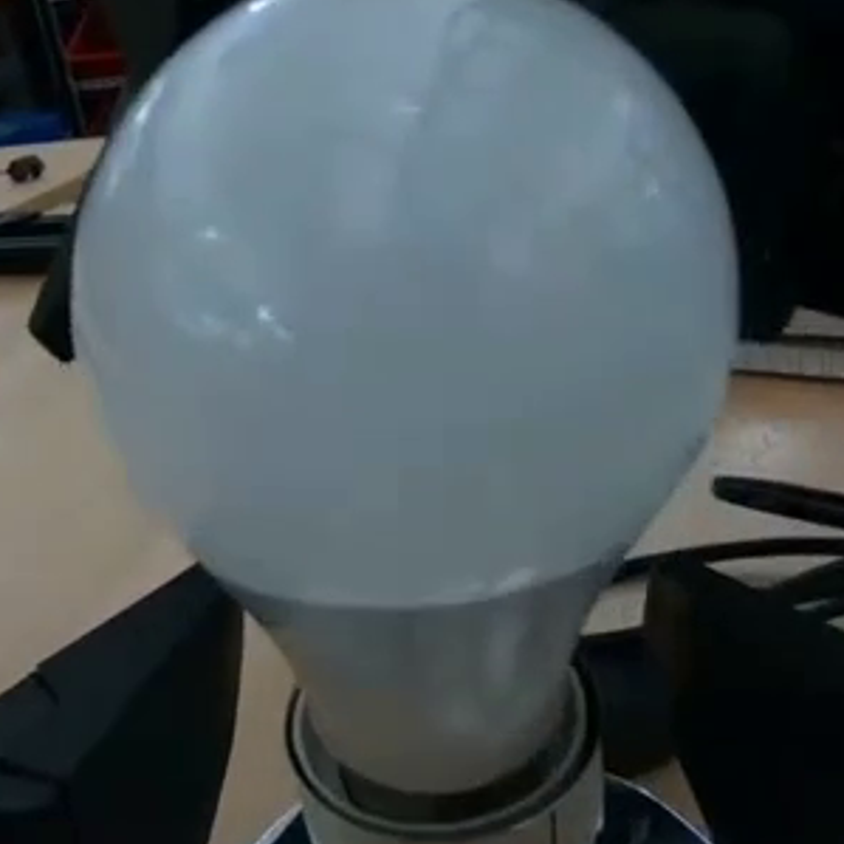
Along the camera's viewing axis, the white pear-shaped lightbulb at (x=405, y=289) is 0.062 metres out.
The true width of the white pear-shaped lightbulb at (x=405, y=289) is 0.052 metres.
